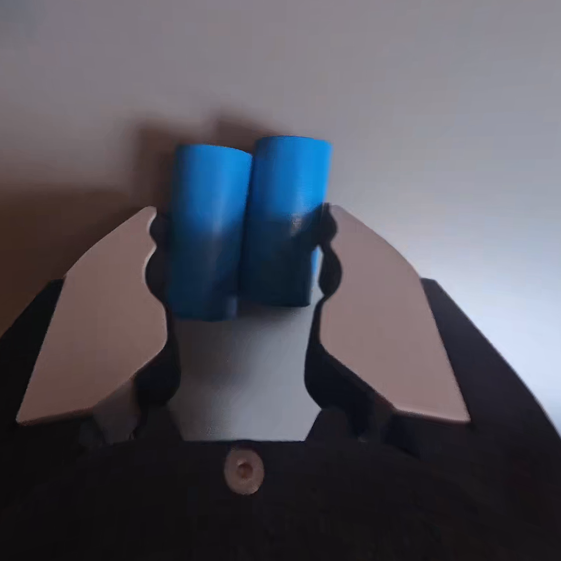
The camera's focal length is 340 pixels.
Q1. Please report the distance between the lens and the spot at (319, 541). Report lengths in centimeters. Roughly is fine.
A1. 5 cm

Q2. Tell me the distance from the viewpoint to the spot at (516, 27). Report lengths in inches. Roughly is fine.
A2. 6 in

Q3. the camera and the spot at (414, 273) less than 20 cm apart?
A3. yes

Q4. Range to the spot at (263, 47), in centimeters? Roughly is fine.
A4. 13 cm

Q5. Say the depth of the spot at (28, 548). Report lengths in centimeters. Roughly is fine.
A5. 4 cm

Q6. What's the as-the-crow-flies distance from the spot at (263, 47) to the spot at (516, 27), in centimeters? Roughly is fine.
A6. 11 cm

